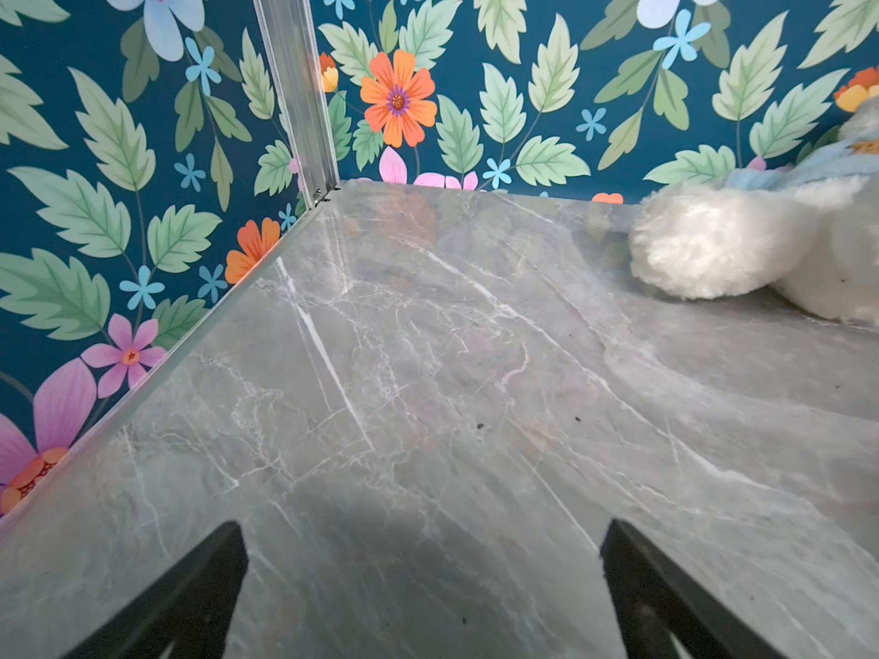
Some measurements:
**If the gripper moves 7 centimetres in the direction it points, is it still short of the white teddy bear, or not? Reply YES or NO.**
YES.

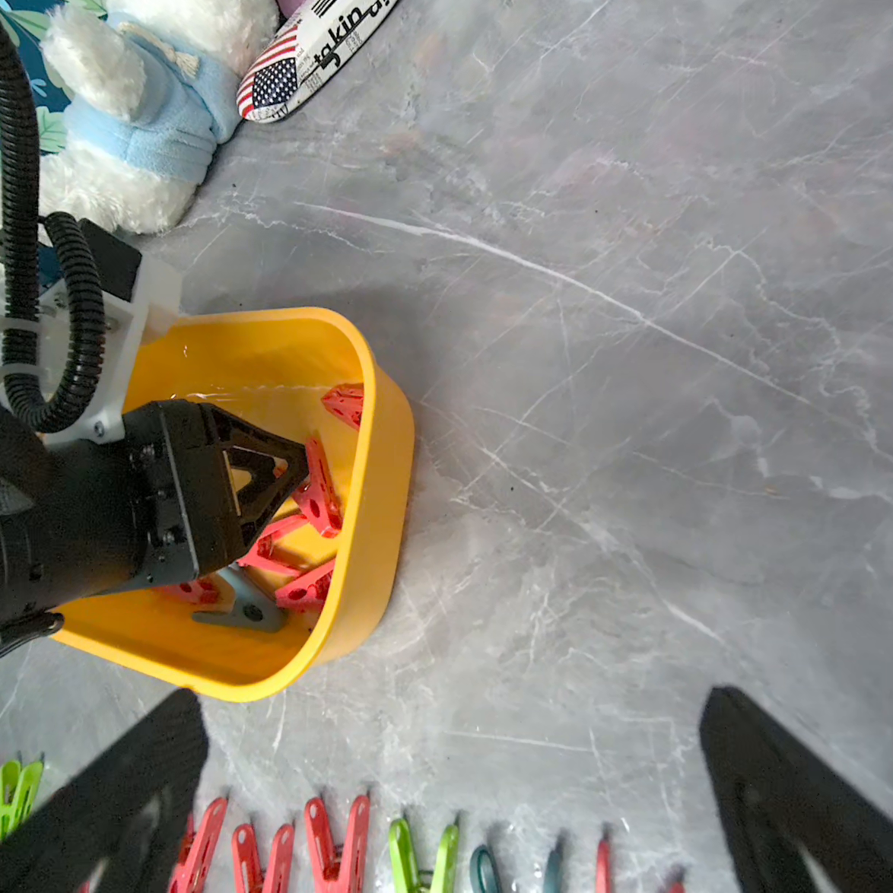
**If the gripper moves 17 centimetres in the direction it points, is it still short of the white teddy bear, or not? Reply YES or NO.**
YES.

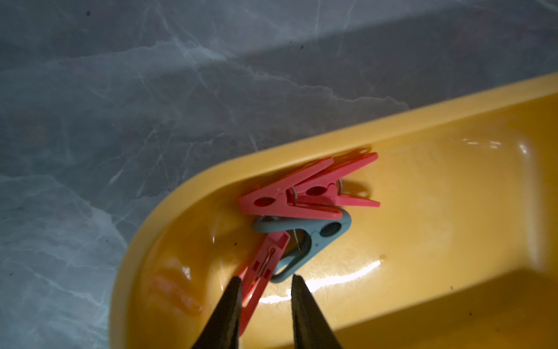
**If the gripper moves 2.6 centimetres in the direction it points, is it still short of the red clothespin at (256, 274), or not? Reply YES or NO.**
NO.

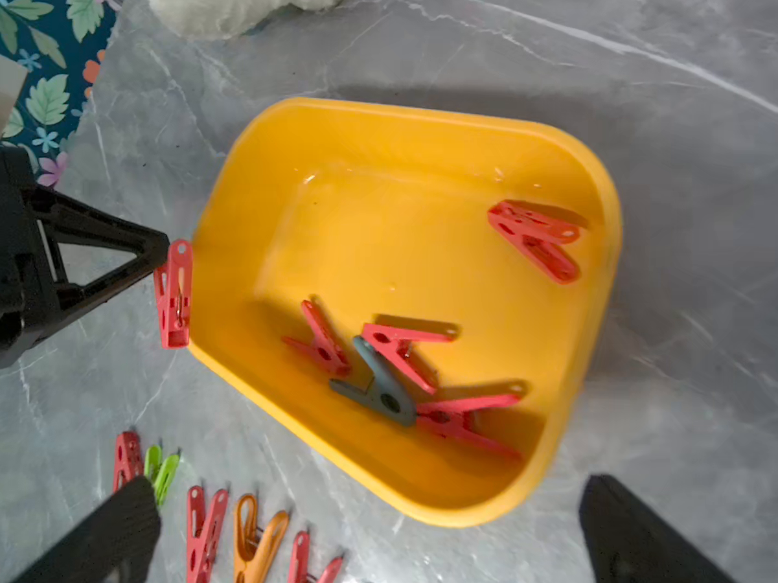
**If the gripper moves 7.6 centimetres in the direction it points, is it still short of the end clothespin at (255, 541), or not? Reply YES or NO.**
YES.

